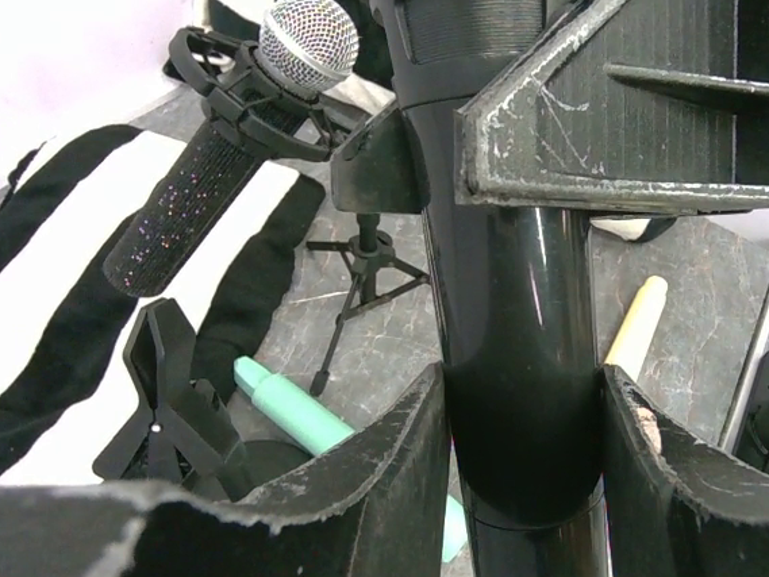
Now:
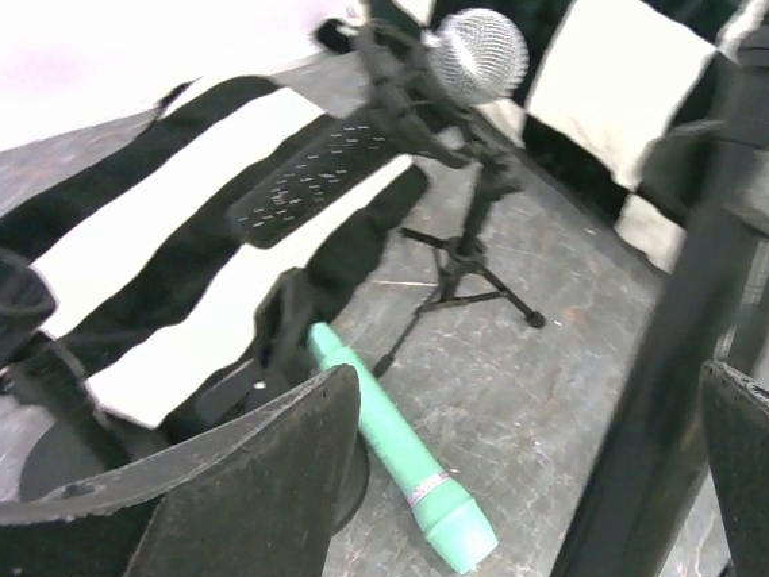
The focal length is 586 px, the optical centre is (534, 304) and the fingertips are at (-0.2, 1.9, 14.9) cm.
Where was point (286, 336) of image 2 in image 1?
[166, 373]
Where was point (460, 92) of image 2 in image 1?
[297, 82]
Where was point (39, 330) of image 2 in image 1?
out of view
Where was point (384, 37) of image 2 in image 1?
[207, 43]
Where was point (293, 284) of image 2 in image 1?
[158, 317]
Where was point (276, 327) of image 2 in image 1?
[155, 367]
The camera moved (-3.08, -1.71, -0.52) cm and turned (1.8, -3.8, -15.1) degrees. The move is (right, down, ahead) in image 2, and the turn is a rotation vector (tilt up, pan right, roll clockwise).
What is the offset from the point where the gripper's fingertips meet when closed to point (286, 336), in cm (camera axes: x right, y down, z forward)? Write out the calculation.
Match in image 1: (166, 373)
Lens distortion: small
With the camera's turn undone = (166, 373) rotated by (-1.8, 3.8, 15.1) degrees = (210, 299)
Parallax in x = 210 - 286 = -76 px
Pixels from centre = 210 - 534 = -324 px
Depth = (focal length * move right - pixels from centre * move ahead) / parallax = (586 * (-3.08) - (-324) * (-0.52)) / (-76) = (-1804.88 - 168.48) / (-76) = -1973.36 / (-76) = 26.0 cm
Right of the camera = (x - centre x) * depth / focal length = (286 - 534) * 26.0 / 586 = -11.0 cm
Down from the camera = (y - centre y) * depth / focal length = (336 - 304) * 26.0 / 586 = 1.4 cm
From the fingertips = (right, down, depth) - fingertips = (-11.0, 1.4, 26.0) - (-0.2, 1.9, 14.9) = (-10.8, -0.5, 11.1) cm
Between the fingers? no
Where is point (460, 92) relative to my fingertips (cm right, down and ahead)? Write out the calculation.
Match in image 1: (297, 82)
Lens distortion: small
With the camera's turn undone = (297, 82) rotated by (-1.8, 3.8, 15.1) degrees = (404, 60)
Parallax in x = 404 - 460 = -56 px
Pixels from centre = 404 - 534 = -130 px
Depth = (focal length * move right - pixels from centre * move ahead) / parallax = (586 * (-3.08) - (-130) * (-0.52)) / (-56) = (-1804.88 - 67.6) / (-56) = -1872.48 / (-56) = 33.4 cm
Right of the camera = (x - centre x) * depth / focal length = (460 - 534) * 33.4 / 586 = -4.2 cm
Down from the camera = (y - centre y) * depth / focal length = (92 - 304) * 33.4 / 586 = -12.1 cm
From the fingertips = (right, down, depth) - fingertips = (-4.2, -12.1, 33.4) - (-0.2, 1.9, 14.9) = (-4.0, -14.0, 18.5) cm
Between the fingers? no
